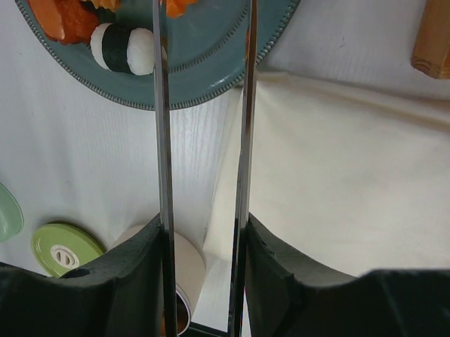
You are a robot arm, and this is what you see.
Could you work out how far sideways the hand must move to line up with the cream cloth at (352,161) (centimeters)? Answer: Right 10.8 centimeters.
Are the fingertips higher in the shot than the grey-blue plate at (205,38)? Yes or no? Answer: No.
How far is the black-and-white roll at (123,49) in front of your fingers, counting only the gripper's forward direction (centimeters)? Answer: About 11.7 centimeters.
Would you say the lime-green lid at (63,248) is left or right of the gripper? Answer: Left.
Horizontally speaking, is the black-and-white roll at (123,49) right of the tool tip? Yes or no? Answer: No.
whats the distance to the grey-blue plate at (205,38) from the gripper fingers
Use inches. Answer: About 5.3 inches.
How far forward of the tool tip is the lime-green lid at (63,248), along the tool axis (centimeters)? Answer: About 9.4 centimeters.
